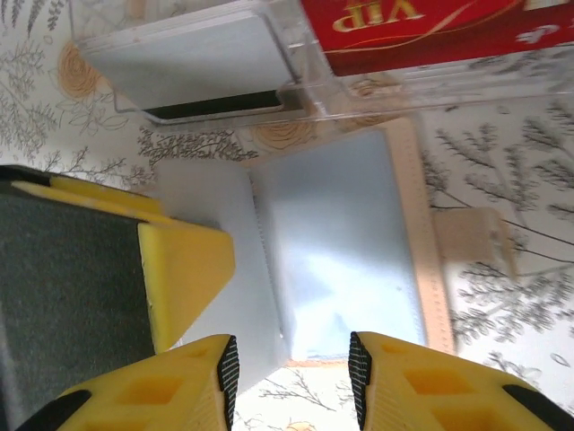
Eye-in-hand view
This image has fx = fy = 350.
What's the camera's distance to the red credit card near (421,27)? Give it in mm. 122 millimeters
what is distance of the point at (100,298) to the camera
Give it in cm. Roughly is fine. 8 centimeters
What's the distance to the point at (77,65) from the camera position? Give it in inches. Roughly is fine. 9 inches
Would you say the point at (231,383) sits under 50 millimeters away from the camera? no
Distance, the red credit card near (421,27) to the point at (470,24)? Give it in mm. 16 millimeters
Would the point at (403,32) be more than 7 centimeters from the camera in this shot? yes
